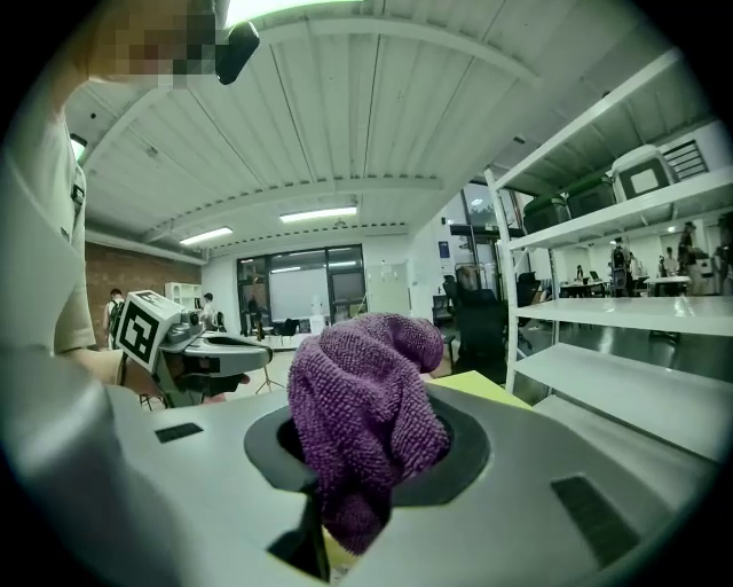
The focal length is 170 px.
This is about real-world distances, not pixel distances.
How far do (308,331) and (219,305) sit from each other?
8.782 ft

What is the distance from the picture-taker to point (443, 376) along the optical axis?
1.978m

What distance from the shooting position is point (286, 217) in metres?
2.450

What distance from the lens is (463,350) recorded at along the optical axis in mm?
1690

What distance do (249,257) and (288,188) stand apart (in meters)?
2.953

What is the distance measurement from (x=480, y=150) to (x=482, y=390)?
2.347m

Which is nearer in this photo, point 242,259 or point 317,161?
point 317,161

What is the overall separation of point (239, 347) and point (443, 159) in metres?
2.832

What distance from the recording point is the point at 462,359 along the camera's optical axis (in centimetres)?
166.5

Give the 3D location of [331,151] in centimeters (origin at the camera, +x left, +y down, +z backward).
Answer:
(41.5, -168.3, -170.5)

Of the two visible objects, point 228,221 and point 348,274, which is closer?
point 228,221

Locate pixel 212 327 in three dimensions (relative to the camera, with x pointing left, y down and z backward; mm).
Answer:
(3720, 818, -3339)

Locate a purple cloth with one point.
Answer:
(360, 431)

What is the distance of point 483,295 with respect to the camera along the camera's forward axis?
165.9 cm

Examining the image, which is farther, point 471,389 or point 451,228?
point 451,228

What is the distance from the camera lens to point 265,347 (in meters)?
0.201

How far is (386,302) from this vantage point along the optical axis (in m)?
3.805

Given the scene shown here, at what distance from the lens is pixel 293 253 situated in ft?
14.447
